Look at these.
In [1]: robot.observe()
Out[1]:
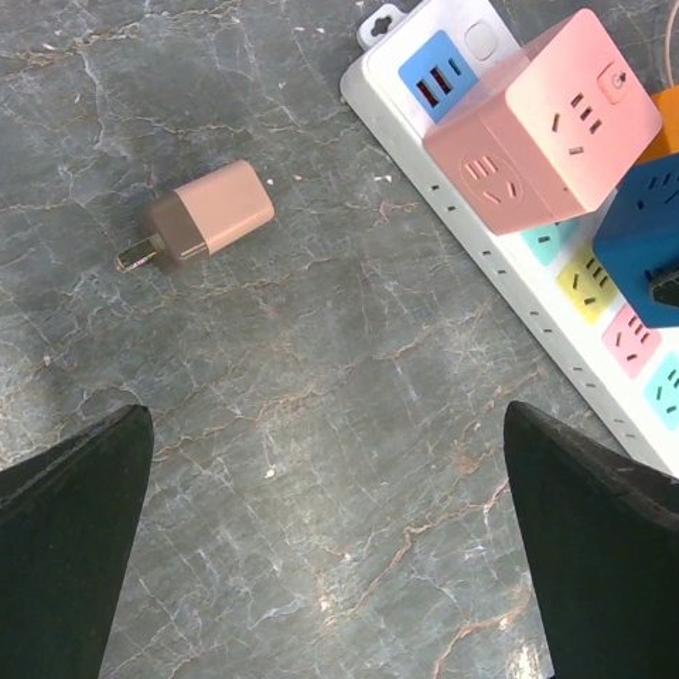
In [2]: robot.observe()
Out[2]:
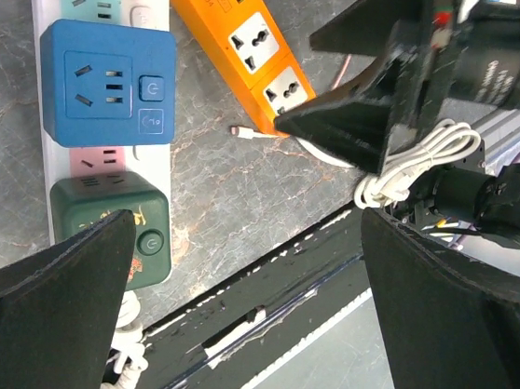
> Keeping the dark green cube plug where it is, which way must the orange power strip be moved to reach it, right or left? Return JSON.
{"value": "left"}
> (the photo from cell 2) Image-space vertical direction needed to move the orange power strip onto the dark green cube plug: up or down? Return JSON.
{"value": "down"}
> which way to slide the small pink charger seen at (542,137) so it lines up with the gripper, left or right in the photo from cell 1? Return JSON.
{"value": "left"}
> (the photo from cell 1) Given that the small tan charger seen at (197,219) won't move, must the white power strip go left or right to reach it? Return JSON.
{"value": "left"}
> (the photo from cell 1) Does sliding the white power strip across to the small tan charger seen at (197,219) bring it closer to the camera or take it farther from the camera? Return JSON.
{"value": "closer"}
